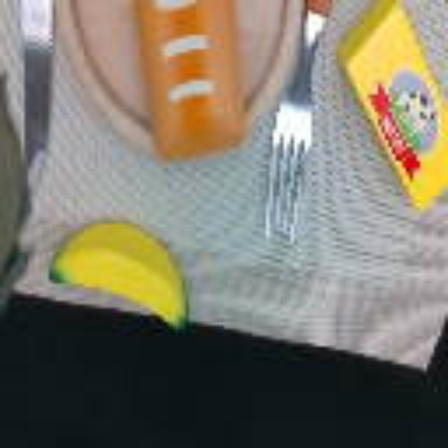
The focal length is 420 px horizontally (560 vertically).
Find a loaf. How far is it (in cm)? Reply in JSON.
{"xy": [183, 68], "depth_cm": 20.1}
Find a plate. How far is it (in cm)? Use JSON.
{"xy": [110, 103], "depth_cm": 23.5}
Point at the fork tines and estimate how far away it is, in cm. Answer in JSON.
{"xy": [285, 180], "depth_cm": 25.7}
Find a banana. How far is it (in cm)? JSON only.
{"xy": [124, 271], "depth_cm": 25.6}
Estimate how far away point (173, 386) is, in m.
0.310
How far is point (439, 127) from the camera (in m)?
0.232
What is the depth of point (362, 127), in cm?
24.7
